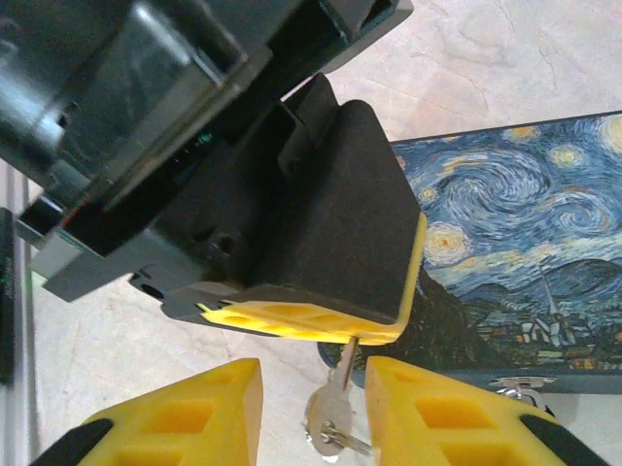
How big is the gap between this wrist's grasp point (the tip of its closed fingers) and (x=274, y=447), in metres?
0.165

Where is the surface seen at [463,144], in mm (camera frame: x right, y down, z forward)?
(85, -49, 207)

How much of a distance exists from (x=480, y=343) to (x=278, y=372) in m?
0.137

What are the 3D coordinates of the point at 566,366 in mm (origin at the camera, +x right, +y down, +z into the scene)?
(100, 51, 146)

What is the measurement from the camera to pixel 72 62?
0.178ft

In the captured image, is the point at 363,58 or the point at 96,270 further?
the point at 363,58

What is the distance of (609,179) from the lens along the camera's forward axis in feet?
0.580

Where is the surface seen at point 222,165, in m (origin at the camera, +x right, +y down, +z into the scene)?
(-0.016, -0.013, 0.071)

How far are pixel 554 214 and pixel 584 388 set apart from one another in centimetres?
8.9

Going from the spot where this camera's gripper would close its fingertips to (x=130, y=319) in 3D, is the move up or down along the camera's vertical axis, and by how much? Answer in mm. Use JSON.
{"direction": "down", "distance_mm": 33}

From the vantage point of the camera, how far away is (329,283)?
2.91 inches

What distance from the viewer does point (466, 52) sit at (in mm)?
347

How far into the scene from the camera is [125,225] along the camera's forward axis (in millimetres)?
73

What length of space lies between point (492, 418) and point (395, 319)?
0.030m

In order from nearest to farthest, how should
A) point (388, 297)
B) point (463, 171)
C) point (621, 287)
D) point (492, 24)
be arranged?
1. point (388, 297)
2. point (621, 287)
3. point (463, 171)
4. point (492, 24)

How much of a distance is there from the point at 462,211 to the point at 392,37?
0.273m

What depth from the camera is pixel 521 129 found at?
0.664 ft

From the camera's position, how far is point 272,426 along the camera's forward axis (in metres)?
0.234

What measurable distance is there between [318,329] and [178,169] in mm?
55

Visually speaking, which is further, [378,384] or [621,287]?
[621,287]

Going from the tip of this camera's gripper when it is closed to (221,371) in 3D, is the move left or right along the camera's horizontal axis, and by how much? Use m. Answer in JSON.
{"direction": "left", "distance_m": 0.020}

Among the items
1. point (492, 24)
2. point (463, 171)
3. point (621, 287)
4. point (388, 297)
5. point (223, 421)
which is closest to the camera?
point (223, 421)

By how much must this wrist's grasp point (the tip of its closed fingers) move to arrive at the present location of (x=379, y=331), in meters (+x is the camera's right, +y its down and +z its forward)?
(0.017, -0.010, 0.004)

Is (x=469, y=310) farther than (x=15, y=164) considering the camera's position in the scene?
Yes

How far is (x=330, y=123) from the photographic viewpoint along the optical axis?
0.314 ft

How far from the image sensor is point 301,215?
77 mm

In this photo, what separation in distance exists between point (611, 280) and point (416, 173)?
0.098m
